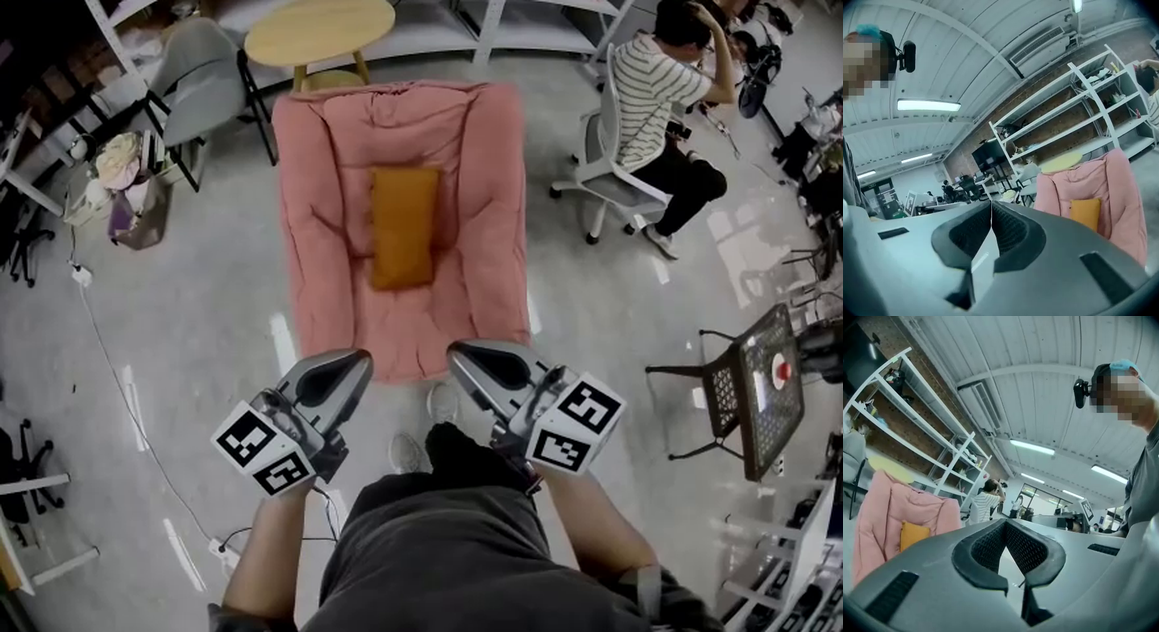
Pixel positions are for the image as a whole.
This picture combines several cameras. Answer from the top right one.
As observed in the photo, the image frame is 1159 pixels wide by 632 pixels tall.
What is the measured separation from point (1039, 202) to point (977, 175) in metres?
3.00

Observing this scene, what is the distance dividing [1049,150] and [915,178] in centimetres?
610.4

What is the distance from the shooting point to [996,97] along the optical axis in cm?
266.9

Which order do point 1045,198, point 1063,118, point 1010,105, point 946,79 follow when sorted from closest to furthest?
point 1045,198, point 946,79, point 1063,118, point 1010,105

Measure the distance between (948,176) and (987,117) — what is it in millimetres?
4496

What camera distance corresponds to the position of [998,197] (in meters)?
3.19

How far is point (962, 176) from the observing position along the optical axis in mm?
2748

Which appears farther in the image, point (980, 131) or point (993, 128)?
point (980, 131)

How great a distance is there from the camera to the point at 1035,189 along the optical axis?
1.52 meters

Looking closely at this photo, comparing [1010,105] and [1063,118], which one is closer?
[1063,118]

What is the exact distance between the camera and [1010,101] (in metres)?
2.43

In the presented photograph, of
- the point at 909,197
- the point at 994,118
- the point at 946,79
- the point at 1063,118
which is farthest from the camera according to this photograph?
the point at 994,118

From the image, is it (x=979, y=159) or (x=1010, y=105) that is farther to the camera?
(x=979, y=159)

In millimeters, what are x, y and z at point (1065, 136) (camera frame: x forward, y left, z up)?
(1940, -1500, 494)

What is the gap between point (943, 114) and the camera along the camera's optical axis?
228.4 centimetres

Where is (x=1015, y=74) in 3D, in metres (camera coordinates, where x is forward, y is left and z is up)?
(1.775, -0.374, 1.974)

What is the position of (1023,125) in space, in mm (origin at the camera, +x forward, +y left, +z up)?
(1883, -470, 669)

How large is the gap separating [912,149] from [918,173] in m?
1.91

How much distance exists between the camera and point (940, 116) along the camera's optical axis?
88.92 inches

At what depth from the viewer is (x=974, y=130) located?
11.306ft

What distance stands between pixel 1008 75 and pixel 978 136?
7.302 ft

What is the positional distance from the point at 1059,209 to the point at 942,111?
303.9 centimetres

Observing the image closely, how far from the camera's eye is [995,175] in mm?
3305
